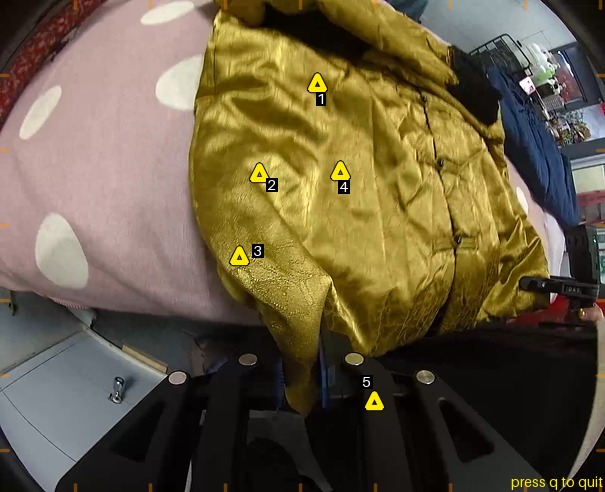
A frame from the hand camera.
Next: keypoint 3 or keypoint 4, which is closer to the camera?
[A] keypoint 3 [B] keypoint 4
A
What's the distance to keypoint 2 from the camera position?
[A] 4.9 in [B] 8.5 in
A
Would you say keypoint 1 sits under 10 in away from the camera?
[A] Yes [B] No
A
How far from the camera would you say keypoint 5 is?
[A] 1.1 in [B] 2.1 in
B
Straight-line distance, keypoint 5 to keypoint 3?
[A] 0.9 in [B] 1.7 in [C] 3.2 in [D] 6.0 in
C
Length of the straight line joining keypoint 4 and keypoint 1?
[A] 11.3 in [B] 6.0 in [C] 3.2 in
C
